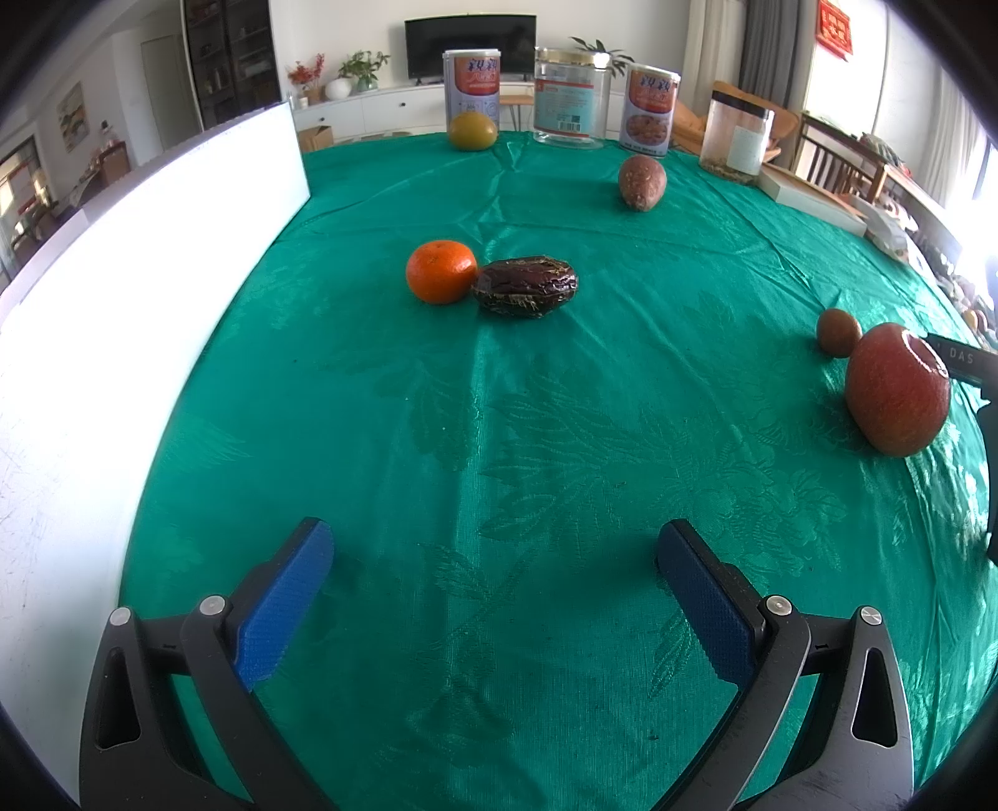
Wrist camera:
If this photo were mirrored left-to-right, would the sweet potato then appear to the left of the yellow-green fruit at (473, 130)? Yes.
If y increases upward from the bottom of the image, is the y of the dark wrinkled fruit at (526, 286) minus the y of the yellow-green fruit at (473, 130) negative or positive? Negative.
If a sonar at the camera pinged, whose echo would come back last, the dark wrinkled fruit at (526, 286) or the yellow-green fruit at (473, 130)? The yellow-green fruit.
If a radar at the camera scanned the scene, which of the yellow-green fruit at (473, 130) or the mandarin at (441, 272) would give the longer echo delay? The yellow-green fruit.
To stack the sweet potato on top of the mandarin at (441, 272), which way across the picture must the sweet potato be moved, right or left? Left.
